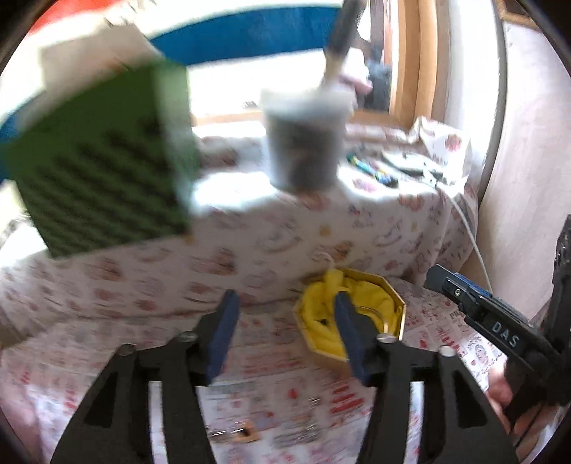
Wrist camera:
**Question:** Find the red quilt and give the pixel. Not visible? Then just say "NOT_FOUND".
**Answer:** NOT_FOUND

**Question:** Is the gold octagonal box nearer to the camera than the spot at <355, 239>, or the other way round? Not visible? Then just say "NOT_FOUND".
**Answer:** the gold octagonal box

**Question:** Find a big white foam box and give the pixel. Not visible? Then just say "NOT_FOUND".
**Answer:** NOT_FOUND

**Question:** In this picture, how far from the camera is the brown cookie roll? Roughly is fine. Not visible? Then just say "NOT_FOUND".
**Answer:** NOT_FOUND

